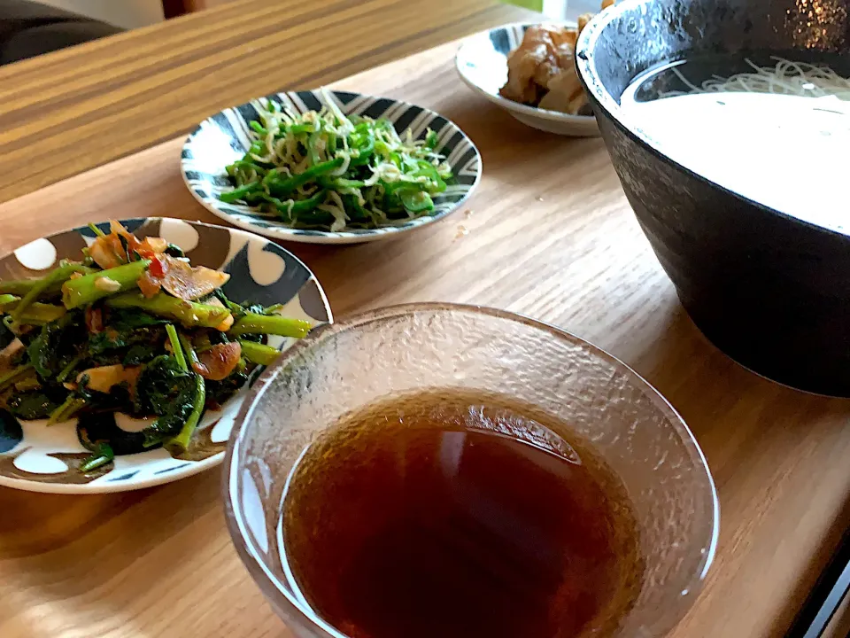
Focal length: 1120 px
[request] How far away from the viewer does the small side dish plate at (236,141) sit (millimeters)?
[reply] 476 millimeters or so.
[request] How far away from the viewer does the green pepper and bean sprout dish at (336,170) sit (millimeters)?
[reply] 457 millimeters or so.
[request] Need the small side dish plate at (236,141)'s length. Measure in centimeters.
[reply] My estimate is 12.3 centimeters.
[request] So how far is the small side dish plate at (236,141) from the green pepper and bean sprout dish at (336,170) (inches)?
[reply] Roughly 2.0 inches in a straight line.
